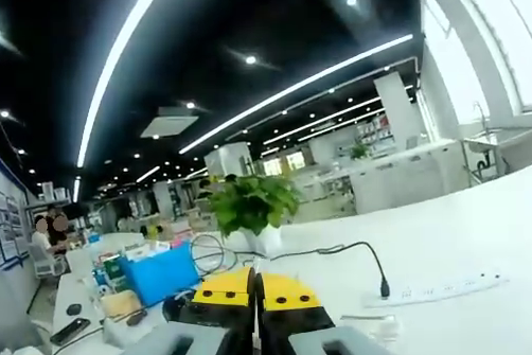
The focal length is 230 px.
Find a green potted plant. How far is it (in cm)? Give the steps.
Position in the image: (251, 205)
Opposite edges: (219, 192), (281, 220)
Span in the image = √((281 - 219)² + (220 - 192)²) = 68 px
Actual span ≈ 24.2 cm
Depth = focal length × actual span / span in the image = 230 × 24.2 / 68 = 81.9 cm
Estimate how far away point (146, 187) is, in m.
4.958
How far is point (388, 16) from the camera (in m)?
2.451
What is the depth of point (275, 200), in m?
0.776
